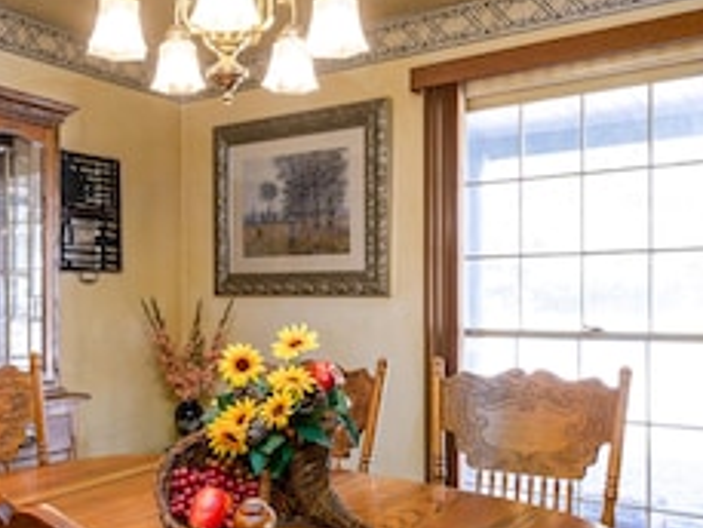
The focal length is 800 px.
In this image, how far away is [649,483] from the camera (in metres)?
3.13

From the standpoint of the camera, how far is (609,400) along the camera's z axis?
212cm

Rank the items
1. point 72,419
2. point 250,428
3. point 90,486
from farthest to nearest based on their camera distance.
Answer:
1. point 72,419
2. point 90,486
3. point 250,428

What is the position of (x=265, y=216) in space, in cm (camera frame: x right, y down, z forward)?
(-44, -22, 386)

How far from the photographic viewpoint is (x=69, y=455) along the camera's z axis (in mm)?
2837

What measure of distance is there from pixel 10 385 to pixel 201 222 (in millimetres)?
2000

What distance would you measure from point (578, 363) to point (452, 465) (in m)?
0.62

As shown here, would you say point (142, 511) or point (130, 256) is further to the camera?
point (130, 256)

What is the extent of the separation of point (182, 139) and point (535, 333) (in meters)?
2.02

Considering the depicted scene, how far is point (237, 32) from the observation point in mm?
1602

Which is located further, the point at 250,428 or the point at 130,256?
the point at 130,256

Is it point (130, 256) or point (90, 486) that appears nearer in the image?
point (90, 486)

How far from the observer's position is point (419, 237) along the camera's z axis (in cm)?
350

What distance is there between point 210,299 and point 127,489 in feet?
7.24

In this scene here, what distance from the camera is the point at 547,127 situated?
3.35 m

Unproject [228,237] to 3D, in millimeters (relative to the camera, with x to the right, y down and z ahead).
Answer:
(-641, -123, 3964)

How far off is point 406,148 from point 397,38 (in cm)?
48

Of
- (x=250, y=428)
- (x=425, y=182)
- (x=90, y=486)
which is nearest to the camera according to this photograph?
(x=250, y=428)

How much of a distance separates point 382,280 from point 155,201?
1251 mm

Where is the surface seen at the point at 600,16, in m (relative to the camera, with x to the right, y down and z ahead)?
(0.89, -0.91, 3.27)

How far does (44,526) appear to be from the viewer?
2.33 ft

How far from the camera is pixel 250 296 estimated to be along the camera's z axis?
3.90 metres

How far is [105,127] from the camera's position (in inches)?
146
